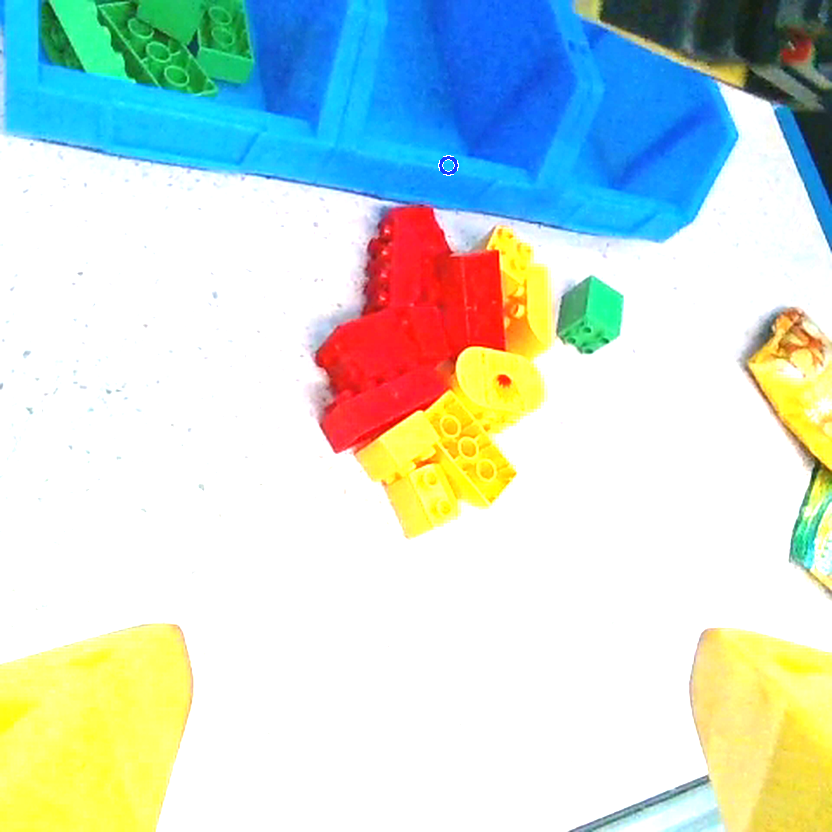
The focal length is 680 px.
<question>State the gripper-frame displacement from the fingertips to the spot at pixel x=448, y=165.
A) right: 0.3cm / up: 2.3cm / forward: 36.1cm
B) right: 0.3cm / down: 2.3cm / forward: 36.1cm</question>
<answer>A) right: 0.3cm / up: 2.3cm / forward: 36.1cm</answer>
